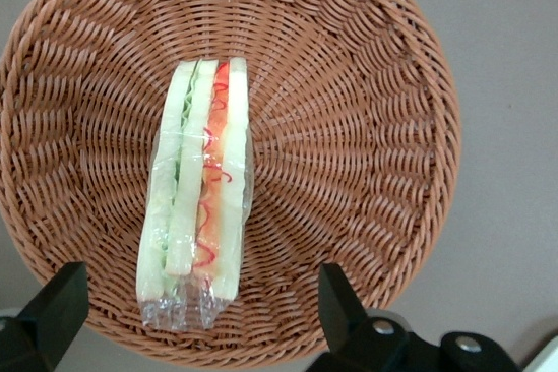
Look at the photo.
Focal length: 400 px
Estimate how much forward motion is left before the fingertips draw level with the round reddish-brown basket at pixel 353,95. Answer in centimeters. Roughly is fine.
approximately 13 cm
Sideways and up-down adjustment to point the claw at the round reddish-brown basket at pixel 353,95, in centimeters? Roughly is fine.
10 cm to the right, then 7 cm up
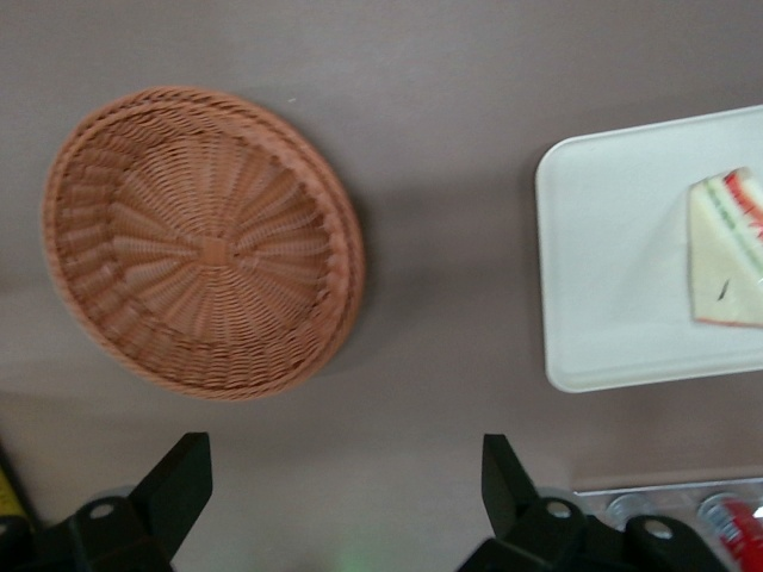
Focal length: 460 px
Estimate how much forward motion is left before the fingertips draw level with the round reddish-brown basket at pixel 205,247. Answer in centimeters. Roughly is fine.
approximately 30 cm
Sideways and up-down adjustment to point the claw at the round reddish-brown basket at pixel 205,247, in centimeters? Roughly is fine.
16 cm to the left, then 5 cm up
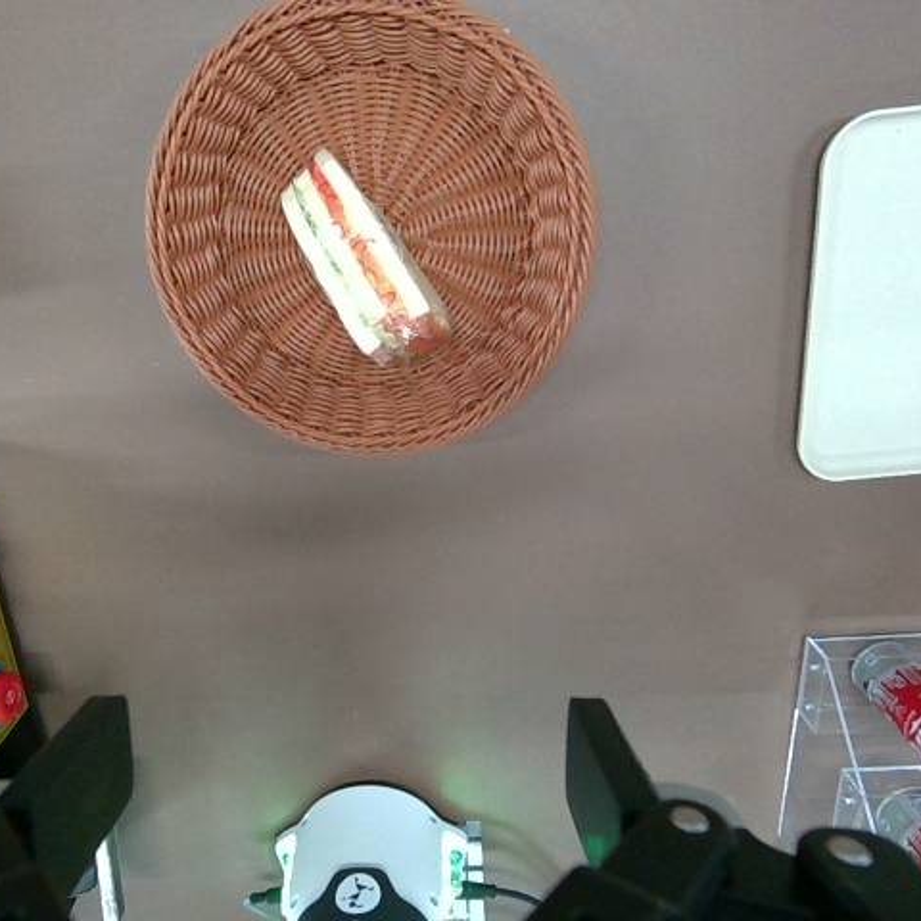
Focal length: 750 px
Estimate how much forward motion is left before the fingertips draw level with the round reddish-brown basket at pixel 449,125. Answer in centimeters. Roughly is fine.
approximately 38 cm
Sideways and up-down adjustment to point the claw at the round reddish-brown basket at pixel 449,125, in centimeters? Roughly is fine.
4 cm to the right, then 22 cm up
